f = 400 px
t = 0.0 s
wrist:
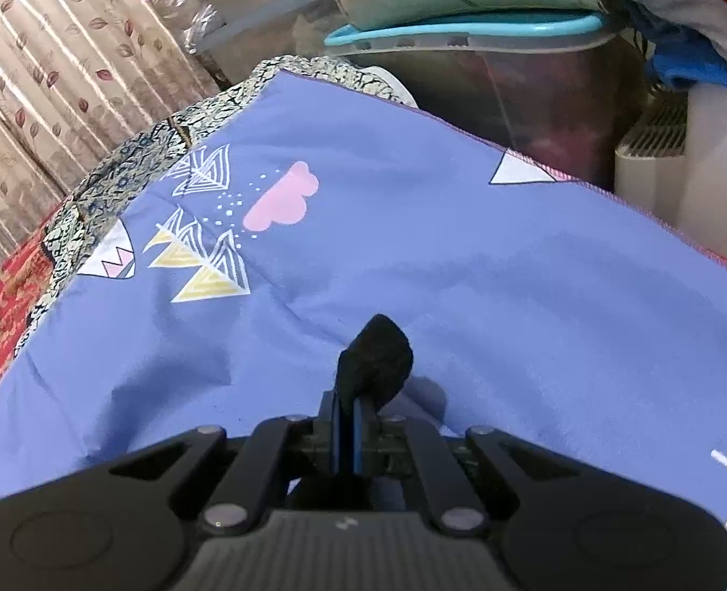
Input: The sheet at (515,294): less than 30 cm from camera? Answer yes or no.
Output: Yes
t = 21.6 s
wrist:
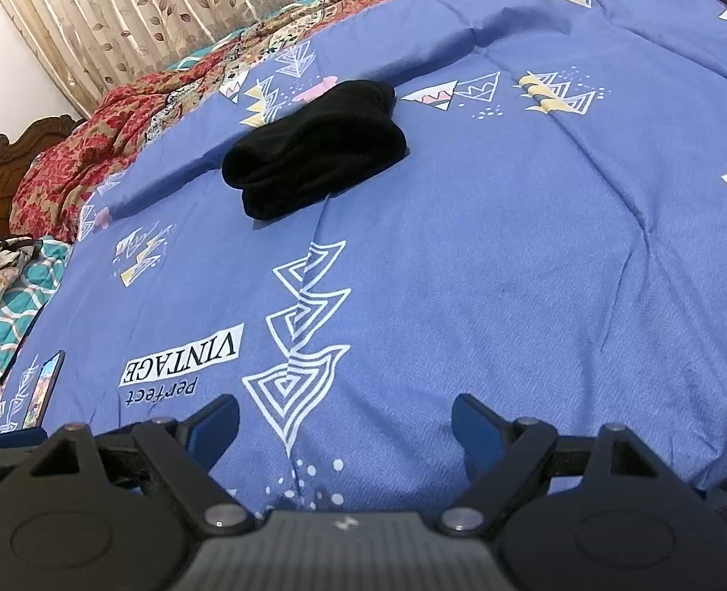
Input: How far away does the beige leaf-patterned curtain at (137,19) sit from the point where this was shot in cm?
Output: 90.4
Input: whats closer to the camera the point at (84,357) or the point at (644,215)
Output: point at (644,215)
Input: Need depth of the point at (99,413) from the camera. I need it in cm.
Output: 27.5
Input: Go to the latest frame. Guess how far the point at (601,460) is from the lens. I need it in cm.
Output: 6.5
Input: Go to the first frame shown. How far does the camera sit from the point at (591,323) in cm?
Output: 17.8
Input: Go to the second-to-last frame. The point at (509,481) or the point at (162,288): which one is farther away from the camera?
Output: point at (162,288)
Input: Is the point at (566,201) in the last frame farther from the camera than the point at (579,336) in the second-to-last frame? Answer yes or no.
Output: Yes
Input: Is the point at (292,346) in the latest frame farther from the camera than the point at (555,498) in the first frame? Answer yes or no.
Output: Yes
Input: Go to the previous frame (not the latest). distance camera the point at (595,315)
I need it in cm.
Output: 17.9
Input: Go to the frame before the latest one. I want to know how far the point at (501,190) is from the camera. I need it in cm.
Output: 23.8
